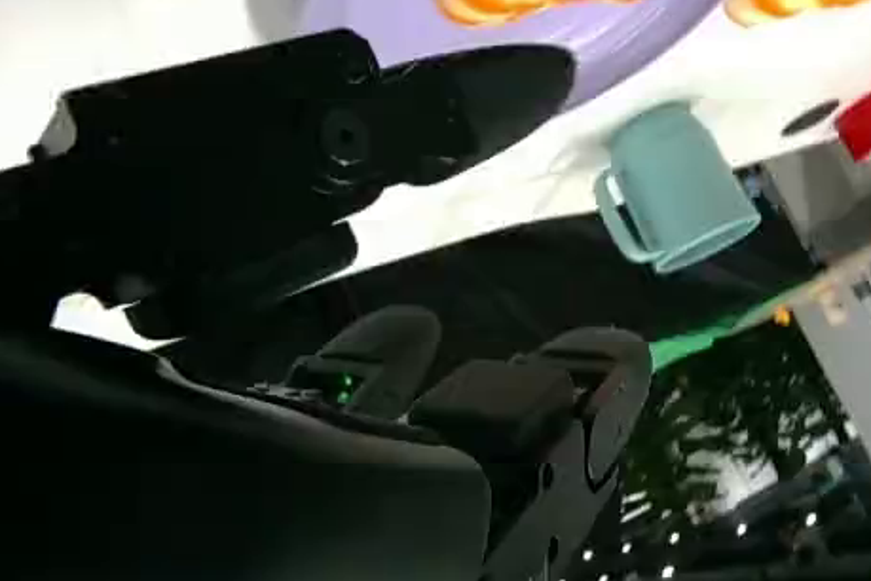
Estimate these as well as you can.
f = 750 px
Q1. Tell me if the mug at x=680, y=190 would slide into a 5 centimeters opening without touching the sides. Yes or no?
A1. No

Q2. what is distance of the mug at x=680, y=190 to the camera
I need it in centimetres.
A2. It's roughly 47.9 centimeters from the lens.

